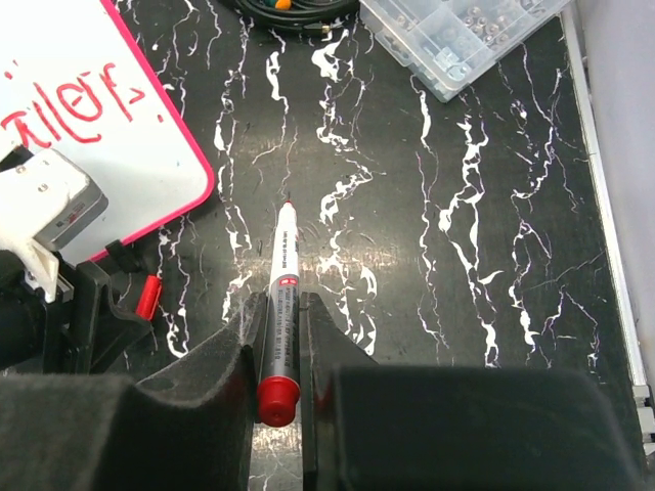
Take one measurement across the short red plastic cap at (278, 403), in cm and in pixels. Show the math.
Physical span ≈ 1.1 cm
Endpoints: (278, 376), (278, 427)
Span in the image = 427 − 376 = 51 px
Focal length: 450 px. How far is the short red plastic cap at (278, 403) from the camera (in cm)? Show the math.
Depth = focal length × physical span / span in the image = 450 × 1.1 / 51 = 9.7 cm
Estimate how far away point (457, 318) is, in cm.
38.9
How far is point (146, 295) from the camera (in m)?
0.39
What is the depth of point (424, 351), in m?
0.39
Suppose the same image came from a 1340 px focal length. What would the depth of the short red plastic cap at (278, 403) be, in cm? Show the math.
Depth = focal length × physical span / span in the image = 1340 × 1.1 / 51 = 28.9 cm
